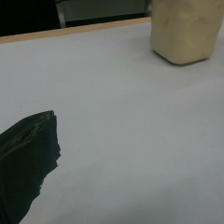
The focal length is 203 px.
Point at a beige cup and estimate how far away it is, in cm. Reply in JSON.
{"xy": [185, 30], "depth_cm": 26.1}
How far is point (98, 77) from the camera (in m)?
0.273
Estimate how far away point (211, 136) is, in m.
0.197
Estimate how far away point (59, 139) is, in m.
0.190
